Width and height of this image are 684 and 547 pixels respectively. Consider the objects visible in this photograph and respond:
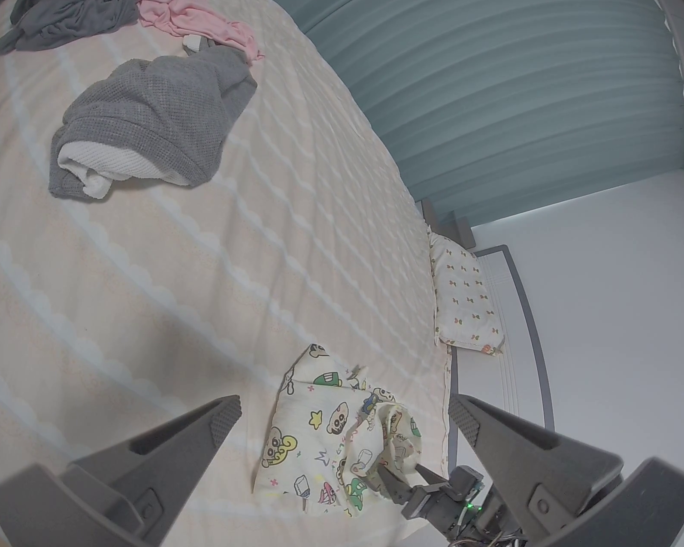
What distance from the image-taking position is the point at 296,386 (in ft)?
0.779

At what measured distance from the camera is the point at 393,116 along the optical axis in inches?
45.43

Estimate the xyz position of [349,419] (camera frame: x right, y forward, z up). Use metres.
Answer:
(0.010, 0.270, -0.200)

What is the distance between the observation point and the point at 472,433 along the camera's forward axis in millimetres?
67

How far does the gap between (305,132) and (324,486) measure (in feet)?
2.022

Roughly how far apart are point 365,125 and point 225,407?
41.17 inches

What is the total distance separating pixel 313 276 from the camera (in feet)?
1.143

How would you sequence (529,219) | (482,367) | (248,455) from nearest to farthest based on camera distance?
(248,455) → (482,367) → (529,219)

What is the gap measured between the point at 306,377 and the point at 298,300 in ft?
0.347

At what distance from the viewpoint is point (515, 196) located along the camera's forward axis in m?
1.319

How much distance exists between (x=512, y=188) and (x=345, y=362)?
1689mm

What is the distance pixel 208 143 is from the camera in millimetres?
201

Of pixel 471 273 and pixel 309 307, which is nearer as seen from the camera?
pixel 309 307

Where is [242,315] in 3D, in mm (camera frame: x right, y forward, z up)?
(-110, 231, -45)

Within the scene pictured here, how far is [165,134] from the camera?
5.78 inches

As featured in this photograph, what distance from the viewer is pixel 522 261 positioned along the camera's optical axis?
1.140 meters

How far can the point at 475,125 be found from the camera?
1067mm

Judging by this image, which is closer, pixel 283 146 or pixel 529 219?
pixel 283 146

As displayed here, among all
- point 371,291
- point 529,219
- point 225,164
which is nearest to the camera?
point 225,164

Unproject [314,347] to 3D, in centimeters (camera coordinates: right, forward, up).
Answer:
(-3.8, 29.4, -10.1)

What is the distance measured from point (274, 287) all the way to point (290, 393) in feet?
0.431

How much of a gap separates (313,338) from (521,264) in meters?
1.411

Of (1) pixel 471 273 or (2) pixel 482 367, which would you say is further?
(1) pixel 471 273
